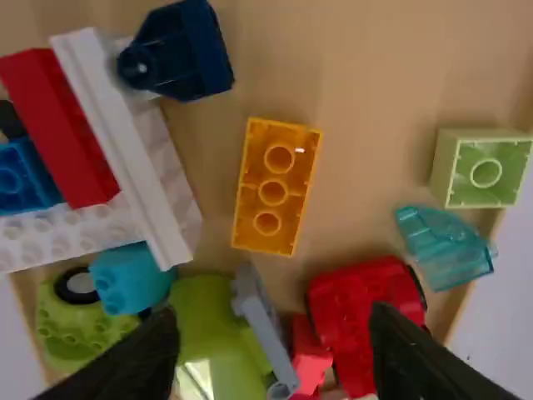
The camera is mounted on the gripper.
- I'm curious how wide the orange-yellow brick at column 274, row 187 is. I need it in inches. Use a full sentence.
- The orange-yellow brick at column 274, row 187 is approximately 1.3in in width.
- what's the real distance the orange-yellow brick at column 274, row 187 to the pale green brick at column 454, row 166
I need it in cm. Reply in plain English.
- Straight-line distance, the orange-yellow brick at column 274, row 187 to the pale green brick at column 454, row 166: 7.9cm.
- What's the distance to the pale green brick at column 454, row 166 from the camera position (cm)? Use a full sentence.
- The pale green brick at column 454, row 166 is at a depth of 14.0cm.
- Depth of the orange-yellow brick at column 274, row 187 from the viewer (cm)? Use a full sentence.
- The orange-yellow brick at column 274, row 187 lies at roughly 15.2cm from the camera.
